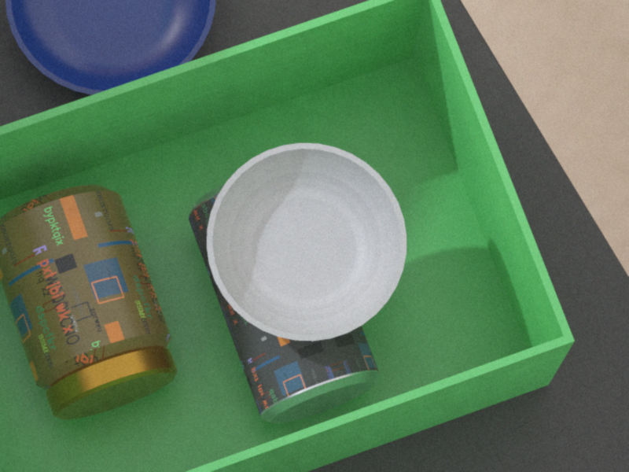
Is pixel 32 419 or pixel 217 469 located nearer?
pixel 217 469

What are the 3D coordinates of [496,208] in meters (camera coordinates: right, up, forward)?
(0.094, 0.014, 1.389)

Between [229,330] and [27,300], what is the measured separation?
108mm

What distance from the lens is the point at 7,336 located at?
143.9 centimetres

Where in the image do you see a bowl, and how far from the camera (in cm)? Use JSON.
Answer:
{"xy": [307, 241], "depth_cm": 138.1}

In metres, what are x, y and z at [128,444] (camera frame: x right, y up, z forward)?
(-0.099, -0.111, 1.426)

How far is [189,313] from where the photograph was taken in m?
1.444

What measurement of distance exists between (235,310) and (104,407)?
4.20 inches

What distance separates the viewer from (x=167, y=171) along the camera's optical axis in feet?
4.797

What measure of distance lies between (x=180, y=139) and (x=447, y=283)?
166 millimetres

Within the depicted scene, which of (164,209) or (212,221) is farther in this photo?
(164,209)

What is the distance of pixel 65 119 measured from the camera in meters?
1.358

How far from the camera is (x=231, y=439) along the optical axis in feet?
4.686

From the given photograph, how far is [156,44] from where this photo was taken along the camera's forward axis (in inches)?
58.17

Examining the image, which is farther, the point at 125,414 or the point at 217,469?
the point at 125,414

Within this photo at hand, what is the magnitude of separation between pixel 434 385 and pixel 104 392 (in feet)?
0.574

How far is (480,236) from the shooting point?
57.38 inches

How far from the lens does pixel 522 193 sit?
4.814 feet
